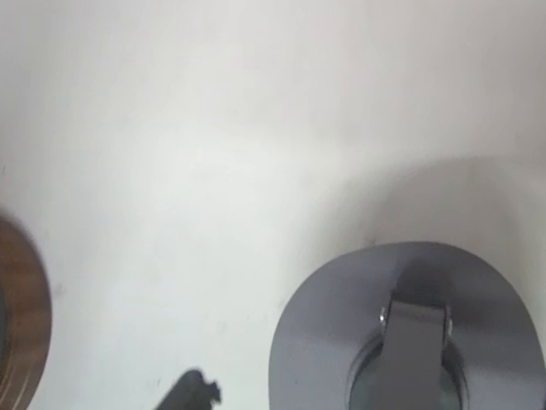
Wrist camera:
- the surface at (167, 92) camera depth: 9.5 in
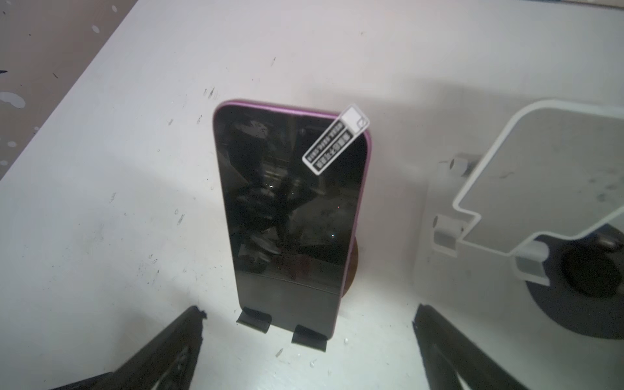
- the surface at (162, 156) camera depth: 10.4 in
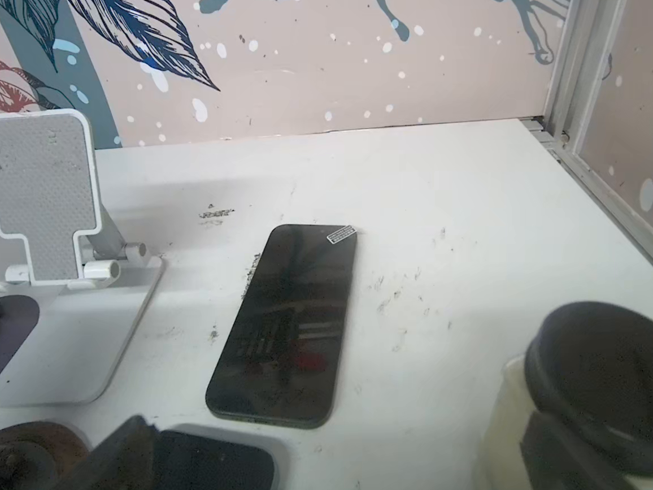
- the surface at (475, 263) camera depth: 11.1 in
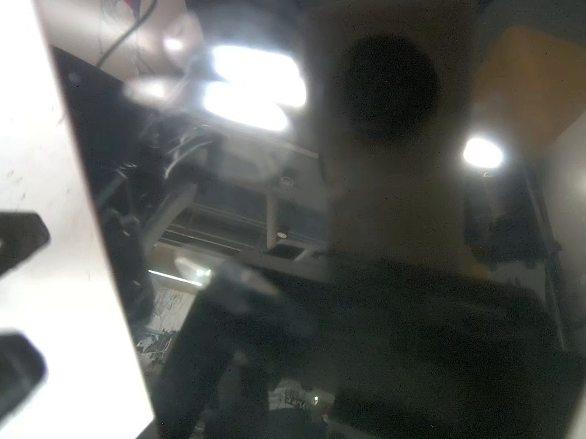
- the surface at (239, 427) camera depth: 2.8 in
